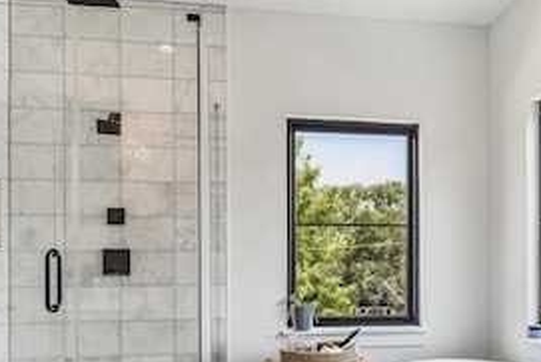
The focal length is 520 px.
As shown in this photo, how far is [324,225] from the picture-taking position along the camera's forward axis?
3284 millimetres

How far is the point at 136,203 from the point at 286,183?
99 cm

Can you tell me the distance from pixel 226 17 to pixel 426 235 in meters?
1.82

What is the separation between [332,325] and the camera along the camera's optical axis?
10.4ft

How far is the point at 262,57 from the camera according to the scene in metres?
3.32

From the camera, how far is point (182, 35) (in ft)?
9.45

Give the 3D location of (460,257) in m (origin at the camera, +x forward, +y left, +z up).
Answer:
(3.20, -1.24, -0.50)

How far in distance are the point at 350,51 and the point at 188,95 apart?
1114 millimetres

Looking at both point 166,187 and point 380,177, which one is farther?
point 380,177

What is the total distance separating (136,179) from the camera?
262 cm

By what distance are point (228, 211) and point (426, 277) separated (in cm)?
131

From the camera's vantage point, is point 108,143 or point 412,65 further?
point 412,65

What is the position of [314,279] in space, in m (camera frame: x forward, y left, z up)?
(3.23, -0.29, -0.64)

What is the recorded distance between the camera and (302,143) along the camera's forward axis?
3.35 metres

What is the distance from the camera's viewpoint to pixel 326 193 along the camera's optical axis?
332cm

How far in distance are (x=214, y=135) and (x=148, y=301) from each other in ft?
3.56

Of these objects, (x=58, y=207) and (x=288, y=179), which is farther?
(x=288, y=179)

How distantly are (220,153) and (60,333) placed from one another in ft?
4.39

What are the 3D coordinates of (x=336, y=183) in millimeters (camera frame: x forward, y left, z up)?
(3334, -442, -31)

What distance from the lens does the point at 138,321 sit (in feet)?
8.51

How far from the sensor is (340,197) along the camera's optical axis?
10.9ft
